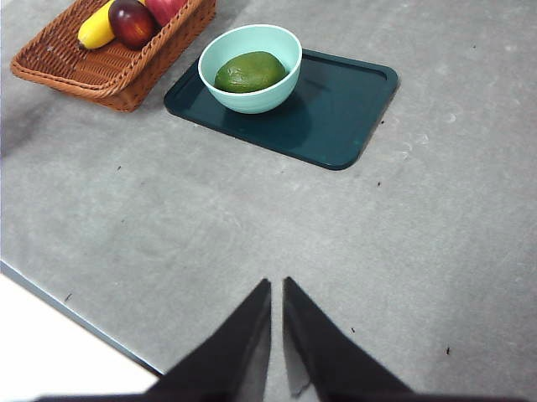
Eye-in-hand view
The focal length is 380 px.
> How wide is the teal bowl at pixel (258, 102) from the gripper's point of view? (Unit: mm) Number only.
115
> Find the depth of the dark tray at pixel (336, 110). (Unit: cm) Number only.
44.4
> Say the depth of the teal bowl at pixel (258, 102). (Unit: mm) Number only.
416
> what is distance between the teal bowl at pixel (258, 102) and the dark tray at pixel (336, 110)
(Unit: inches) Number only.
3.7
